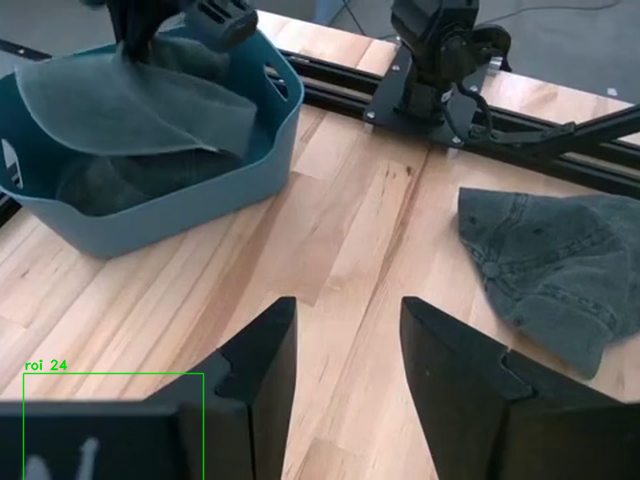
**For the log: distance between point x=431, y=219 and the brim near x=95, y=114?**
about 34.3 cm

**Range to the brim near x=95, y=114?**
about 36.7 cm

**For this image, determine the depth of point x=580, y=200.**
about 42.0 cm

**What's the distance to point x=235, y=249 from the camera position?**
about 44.0 cm

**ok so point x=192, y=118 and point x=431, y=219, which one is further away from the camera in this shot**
point x=431, y=219

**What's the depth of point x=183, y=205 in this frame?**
about 41.6 cm

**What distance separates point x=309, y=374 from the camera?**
about 37.0 cm

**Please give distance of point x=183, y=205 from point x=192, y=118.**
about 8.4 cm

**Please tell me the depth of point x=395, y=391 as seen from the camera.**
about 36.4 cm

